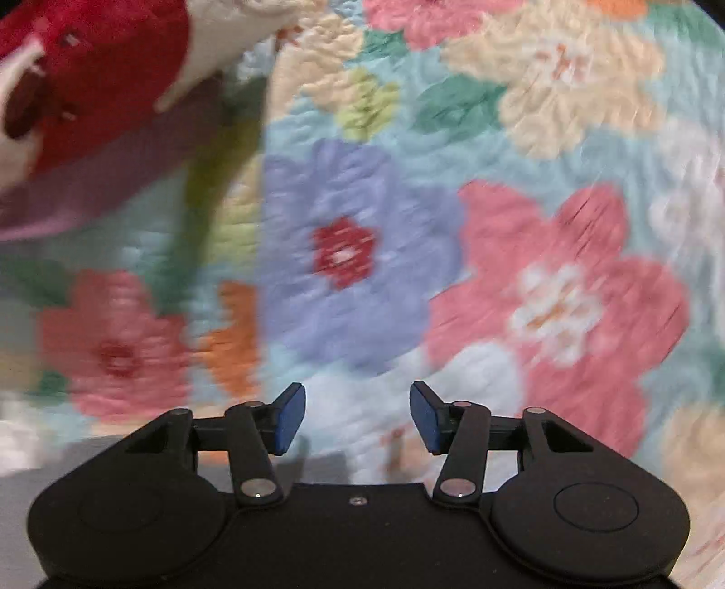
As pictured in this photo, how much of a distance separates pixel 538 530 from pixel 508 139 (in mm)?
202

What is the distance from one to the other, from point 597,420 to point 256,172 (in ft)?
0.875

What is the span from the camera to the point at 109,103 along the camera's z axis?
132 mm

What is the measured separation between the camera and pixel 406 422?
198 millimetres

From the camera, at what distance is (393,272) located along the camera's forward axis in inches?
8.04

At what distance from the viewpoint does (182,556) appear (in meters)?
0.036

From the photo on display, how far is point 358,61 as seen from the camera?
212 millimetres

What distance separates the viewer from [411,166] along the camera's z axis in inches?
7.91

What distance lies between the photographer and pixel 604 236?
0.464 feet

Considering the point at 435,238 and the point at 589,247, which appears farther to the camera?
the point at 435,238

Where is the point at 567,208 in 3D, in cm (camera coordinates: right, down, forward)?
(11.7, -5.8, 15.5)

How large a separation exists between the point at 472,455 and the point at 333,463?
0.159 meters

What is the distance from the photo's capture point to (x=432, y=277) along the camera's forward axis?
19.3 centimetres

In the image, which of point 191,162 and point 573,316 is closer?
point 573,316

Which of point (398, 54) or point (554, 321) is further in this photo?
point (398, 54)

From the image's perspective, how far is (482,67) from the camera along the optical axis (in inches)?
7.02

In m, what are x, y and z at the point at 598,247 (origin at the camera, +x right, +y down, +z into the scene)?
(0.128, -0.035, 0.143)

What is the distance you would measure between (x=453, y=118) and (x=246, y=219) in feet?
0.534

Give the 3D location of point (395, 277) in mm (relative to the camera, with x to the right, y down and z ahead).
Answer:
(24, -22, 203)

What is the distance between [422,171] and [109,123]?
0.666 ft

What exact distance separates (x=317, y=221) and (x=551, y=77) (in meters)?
0.192
